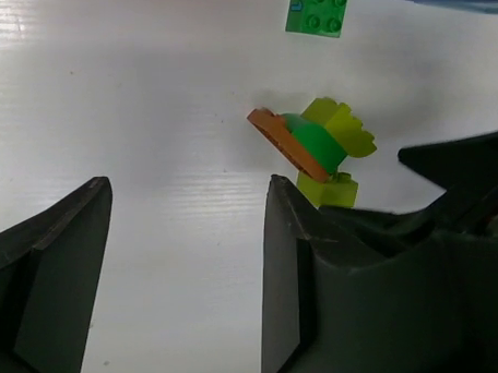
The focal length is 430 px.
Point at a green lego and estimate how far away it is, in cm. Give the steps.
Location: (319, 5)
Edges: (289, 5), (344, 14)
Size in the image = sqrt((344 - 289)^2 + (14 - 5)^2) = 56 px
Actual size ≈ 3.6 cm
Depth = focal length * actual size / size in the image = 430 * 3.6 / 56 = 27.6 cm
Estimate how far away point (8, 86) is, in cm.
25.3
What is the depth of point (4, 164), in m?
0.266
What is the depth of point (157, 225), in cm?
30.8
